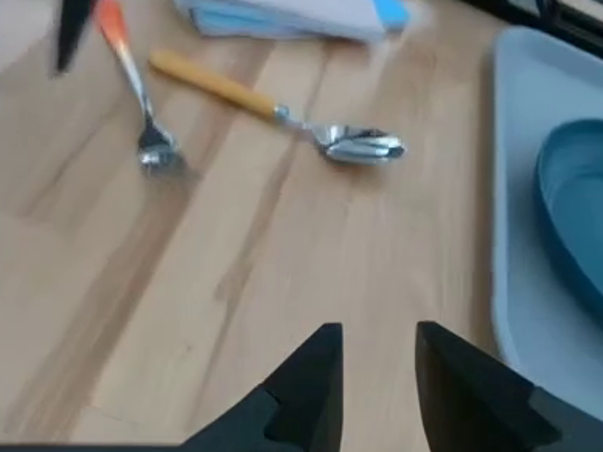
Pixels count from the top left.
Does the end effector need a leftward or rightward shift to align with the fork at pixel [159, 152]?
Answer: left
Can you tell how far the fork at pixel [159, 152] is from the camera (m)?
Answer: 0.301
Forward distance along the gripper's axis, fingertips to the spoon at pixel [352, 145] (m)?
Answer: 0.252
In the gripper's own coordinates, how far up or down is the spoon at pixel [352, 145] from its approach axis (m)?
Answer: up: 0.006
